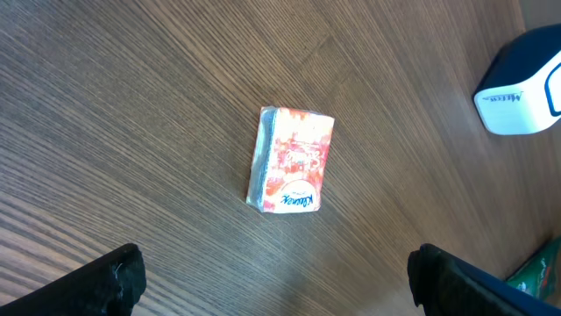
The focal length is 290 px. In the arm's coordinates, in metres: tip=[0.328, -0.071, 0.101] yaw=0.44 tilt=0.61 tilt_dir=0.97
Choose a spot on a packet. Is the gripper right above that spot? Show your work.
Packet: at (293, 141)
Going straight down, the gripper lands at: (192, 183)
Gap right in the image ≈ 0.064 m
Gap up in the image ≈ 0.028 m
Image right, in the arm's axes = (cos(yaw), sin(yaw)) = (cos(0.44), sin(0.44)) = (0.905, 0.426)
Image up, in the arm's axes = (-sin(yaw), cos(yaw)) = (-0.426, 0.905)
Move = gap right * image right + gap up * image up = 0.064 * (0.905, 0.426) + 0.028 * (-0.426, 0.905) = (0.046, 0.053) m
New position = tip + move = (0.328, -0.071) + (0.046, 0.053) = (0.374, -0.018) m
Length of the move = sqrt(0.046^2 + 0.053^2) = 0.070 m
Lined up (within 0.02 m)? 0.070 >= 0.02, so no
